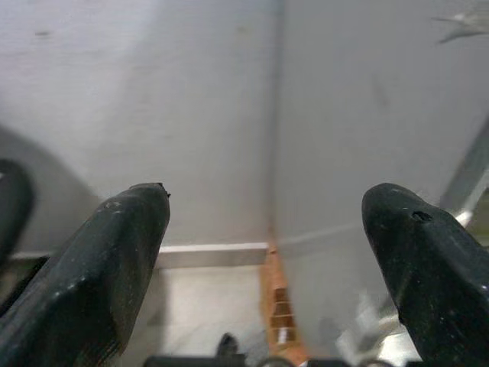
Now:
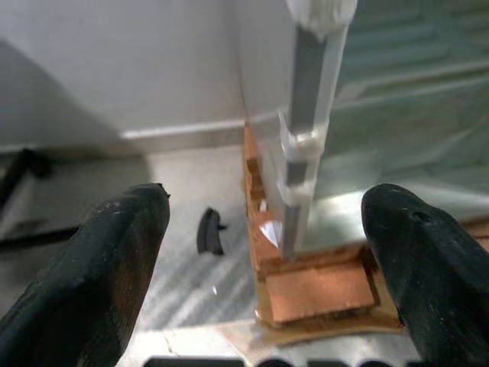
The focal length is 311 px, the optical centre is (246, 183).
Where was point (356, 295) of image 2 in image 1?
out of view
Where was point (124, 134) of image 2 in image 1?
hidden
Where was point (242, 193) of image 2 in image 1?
[260, 318]
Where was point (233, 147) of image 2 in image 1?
[250, 267]
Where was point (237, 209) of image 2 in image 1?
[255, 335]
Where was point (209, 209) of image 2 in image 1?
[227, 335]
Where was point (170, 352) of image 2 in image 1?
out of view
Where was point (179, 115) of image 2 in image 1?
[203, 234]
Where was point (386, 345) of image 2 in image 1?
out of view
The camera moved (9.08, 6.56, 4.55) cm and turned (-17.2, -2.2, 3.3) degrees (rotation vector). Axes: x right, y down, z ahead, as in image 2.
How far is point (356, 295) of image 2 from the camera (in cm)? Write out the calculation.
In image 1: out of view, so can't triangulate
Depth by eye ≈ 58.4 cm
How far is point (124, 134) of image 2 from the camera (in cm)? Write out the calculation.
In image 1: hidden, so can't triangulate
Depth by eye ≈ 82.7 cm
